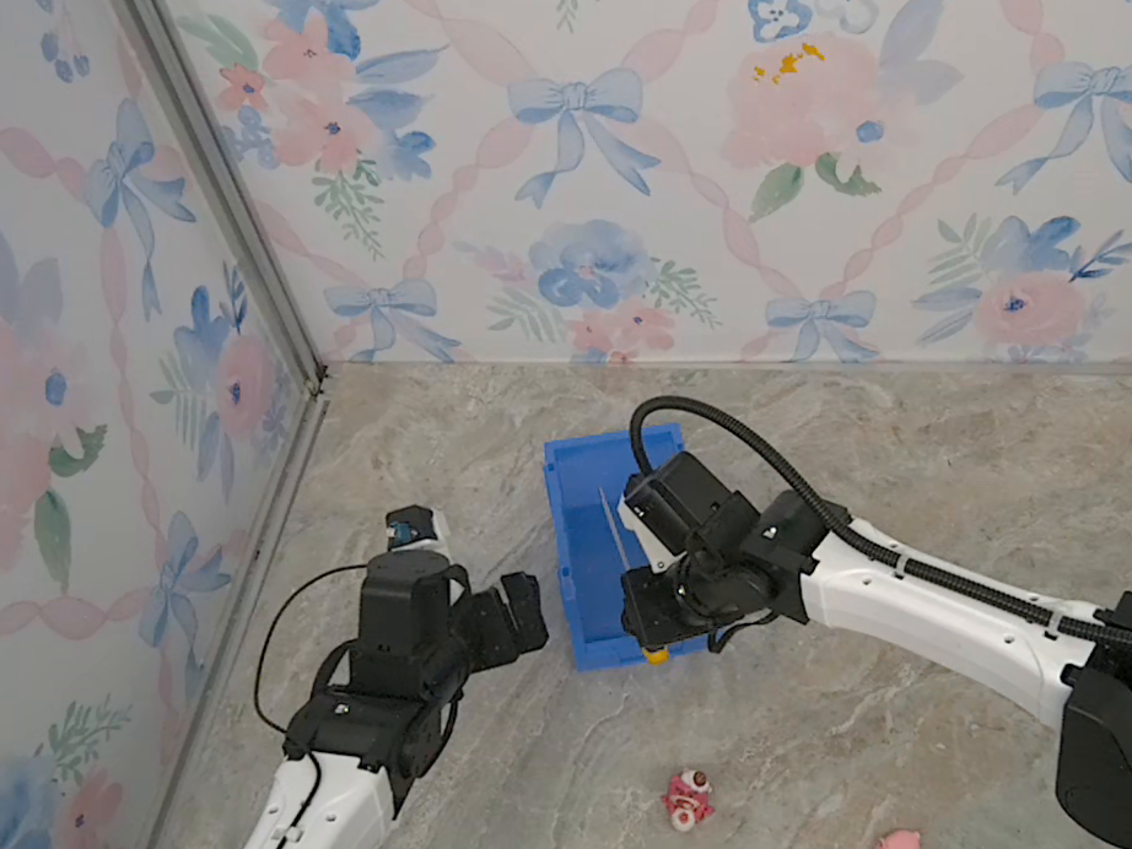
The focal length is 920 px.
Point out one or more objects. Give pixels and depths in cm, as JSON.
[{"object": "red white small toy", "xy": [688, 800], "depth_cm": 82.9}]
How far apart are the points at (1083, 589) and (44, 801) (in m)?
1.013
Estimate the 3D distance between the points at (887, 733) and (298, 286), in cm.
88.3
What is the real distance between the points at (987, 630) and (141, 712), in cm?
79.2
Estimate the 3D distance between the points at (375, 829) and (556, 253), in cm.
74.9
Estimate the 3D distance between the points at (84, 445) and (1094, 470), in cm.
107.2
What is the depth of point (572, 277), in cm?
115.3
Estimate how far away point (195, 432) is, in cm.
100.6
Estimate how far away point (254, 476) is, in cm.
114.2
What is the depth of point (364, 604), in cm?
61.5
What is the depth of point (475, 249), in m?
1.114
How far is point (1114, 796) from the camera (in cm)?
50.8
